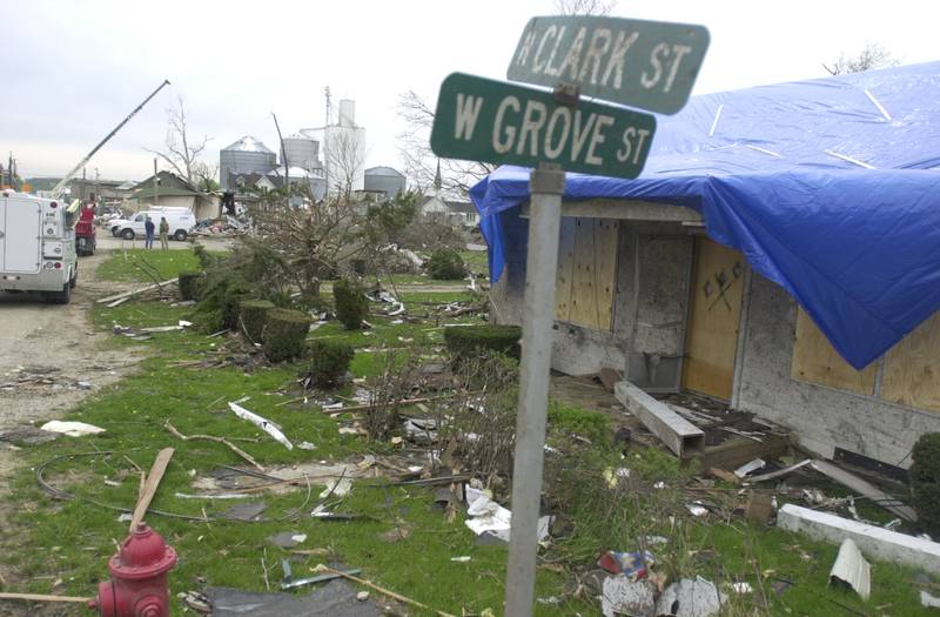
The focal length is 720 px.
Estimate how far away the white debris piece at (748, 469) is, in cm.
728.1
